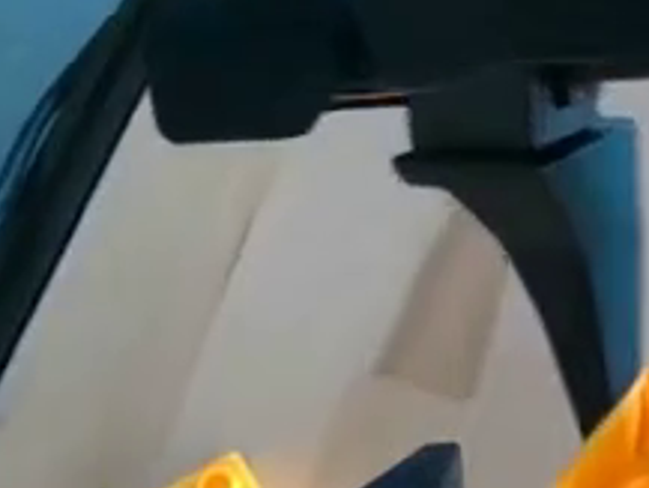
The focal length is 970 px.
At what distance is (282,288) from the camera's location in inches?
12.24

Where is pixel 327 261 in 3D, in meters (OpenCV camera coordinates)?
(0.002, 0.006, 0.314)

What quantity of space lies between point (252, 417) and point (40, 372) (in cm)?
6.2

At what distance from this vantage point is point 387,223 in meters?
0.319

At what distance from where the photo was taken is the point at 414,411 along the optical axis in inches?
11.29

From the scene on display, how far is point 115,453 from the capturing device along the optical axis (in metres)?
0.291

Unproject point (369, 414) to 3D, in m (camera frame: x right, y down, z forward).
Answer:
(0.014, 0.050, 0.288)

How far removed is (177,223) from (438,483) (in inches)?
9.50

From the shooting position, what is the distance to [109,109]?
34.9cm

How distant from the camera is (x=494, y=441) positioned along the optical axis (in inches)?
10.99

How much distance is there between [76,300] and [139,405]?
1.57 inches

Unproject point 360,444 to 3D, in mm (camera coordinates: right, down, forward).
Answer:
(11, 58, 284)

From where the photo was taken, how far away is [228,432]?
29.0 cm

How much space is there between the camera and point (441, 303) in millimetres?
303

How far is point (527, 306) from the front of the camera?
0.981ft
